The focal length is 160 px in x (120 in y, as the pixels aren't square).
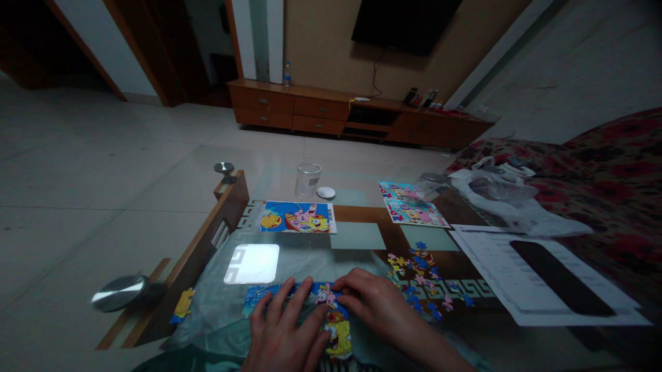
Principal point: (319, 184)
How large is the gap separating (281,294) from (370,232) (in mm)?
229

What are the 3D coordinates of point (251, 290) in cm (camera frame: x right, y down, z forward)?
(-10.5, 21.7, 24.8)

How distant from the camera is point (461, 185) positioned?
0.540 m

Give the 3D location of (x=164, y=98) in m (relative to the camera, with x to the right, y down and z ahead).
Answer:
(-1.562, -1.131, 1.619)

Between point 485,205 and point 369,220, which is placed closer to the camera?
point 485,205

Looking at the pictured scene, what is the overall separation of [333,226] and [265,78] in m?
1.789

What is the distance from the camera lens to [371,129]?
1583 mm

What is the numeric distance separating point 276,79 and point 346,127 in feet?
2.715

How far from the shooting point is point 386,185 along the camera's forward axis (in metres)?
0.520

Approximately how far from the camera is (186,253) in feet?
1.140

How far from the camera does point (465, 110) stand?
5.354 ft

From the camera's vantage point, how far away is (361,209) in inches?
40.63

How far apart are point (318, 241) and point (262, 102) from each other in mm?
1424

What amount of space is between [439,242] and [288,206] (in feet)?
1.218

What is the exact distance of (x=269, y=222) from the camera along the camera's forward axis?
347 mm

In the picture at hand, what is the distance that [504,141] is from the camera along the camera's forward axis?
33.32 inches

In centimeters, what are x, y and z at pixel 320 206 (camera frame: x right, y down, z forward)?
(0.0, 7.7, 40.3)

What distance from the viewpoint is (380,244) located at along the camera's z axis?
352mm

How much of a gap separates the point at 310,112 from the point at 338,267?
145.0 cm
